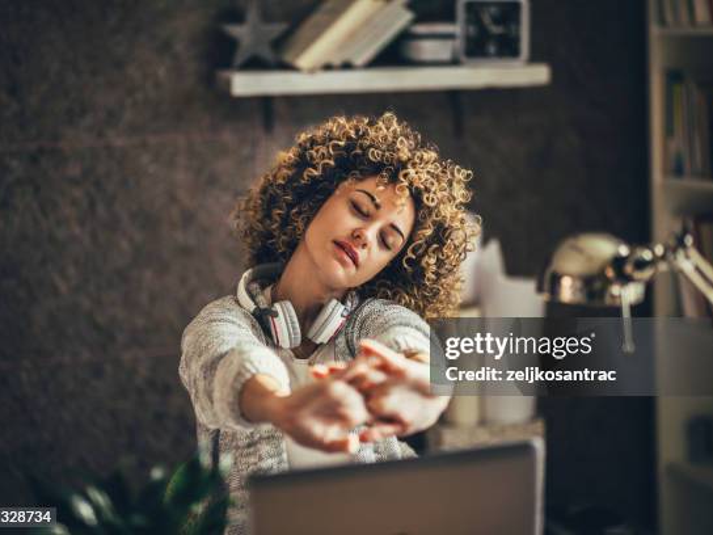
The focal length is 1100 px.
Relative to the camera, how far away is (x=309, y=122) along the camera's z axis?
2.97 metres

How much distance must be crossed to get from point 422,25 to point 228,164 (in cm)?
63

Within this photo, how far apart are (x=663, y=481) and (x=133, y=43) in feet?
6.44

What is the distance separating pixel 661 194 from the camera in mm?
3145

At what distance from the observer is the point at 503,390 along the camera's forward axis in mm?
2951

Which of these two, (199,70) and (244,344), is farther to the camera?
(199,70)

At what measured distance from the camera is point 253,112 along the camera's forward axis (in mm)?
2930

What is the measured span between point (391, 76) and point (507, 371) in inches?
31.7

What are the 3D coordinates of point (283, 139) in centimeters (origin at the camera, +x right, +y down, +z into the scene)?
(-20, -34, 296)

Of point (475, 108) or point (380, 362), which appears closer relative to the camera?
point (380, 362)

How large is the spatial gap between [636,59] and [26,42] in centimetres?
171

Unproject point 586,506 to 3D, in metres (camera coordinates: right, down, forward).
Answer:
(0.65, 0.68, 3.11)

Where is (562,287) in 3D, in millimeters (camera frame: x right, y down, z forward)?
(348, 34, 1850)

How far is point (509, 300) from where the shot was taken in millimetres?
2906

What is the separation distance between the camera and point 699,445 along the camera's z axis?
3190 millimetres

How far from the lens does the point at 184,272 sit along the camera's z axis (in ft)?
9.62

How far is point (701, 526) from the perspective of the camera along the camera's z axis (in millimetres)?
3200

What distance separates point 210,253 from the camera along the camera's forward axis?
295 centimetres

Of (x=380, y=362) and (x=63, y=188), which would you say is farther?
(x=63, y=188)

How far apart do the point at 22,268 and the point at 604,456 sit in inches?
71.9

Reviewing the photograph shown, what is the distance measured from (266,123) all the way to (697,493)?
165 centimetres
